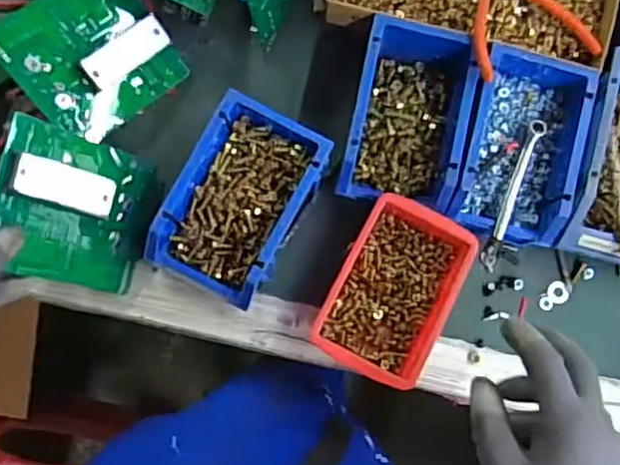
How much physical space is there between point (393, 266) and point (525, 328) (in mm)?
191

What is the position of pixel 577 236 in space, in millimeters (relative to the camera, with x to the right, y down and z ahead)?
(239, 4, 551)

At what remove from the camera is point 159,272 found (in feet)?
1.920

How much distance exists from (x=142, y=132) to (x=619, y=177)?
1.451 feet

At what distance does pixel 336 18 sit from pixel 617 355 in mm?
408

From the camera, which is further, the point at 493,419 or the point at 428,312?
the point at 428,312

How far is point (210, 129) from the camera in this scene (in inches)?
20.90

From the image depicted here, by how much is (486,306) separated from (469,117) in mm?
178

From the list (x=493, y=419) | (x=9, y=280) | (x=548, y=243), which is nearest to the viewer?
(x=493, y=419)

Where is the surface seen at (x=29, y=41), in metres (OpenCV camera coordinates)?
(-0.232, -0.159, 0.535)

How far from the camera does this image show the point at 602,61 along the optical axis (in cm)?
55.6

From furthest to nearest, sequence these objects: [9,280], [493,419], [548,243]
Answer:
[548,243]
[9,280]
[493,419]

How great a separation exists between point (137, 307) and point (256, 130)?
0.190m

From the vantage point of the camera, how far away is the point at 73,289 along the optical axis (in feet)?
1.810

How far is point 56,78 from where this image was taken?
0.547m

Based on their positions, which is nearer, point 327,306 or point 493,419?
point 493,419

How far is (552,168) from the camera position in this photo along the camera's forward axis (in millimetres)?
575

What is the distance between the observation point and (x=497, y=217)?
56.4 cm

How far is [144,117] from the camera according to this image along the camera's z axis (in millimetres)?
603

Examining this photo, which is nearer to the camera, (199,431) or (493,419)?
(493,419)

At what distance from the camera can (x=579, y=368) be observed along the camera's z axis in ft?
1.240

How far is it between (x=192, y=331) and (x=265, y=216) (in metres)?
0.124

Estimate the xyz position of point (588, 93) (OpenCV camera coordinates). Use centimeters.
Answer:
(24.8, -12.4, 54.5)
